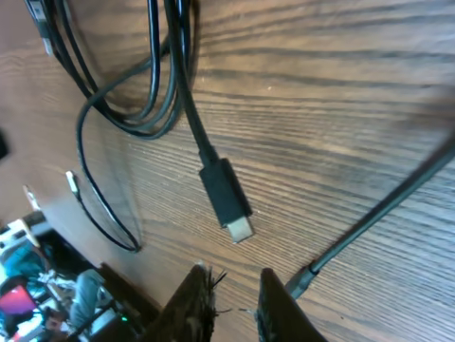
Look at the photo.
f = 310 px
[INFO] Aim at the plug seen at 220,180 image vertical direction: up
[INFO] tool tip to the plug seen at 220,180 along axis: 20 mm
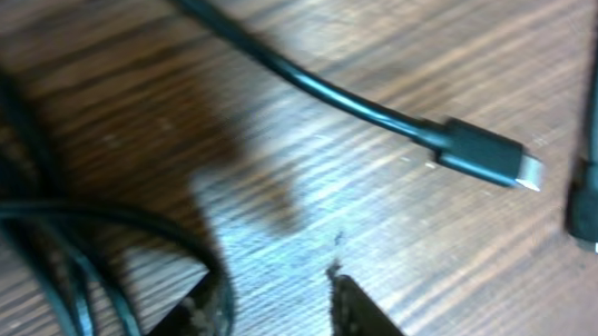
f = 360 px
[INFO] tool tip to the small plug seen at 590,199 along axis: 43 mm
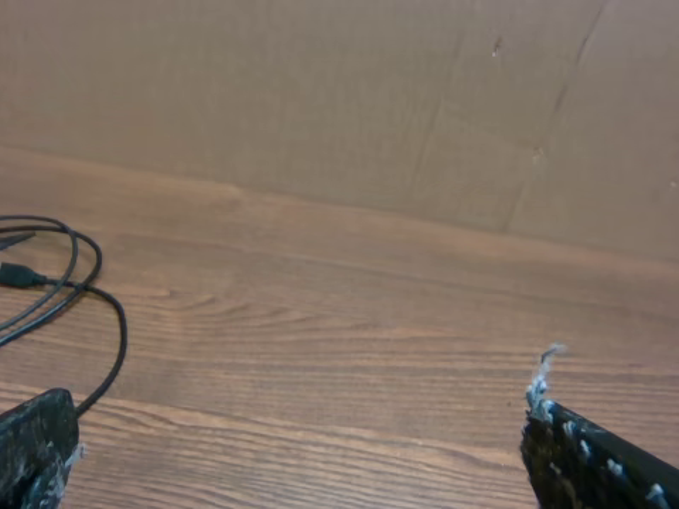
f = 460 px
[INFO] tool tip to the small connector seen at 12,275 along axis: 246 mm
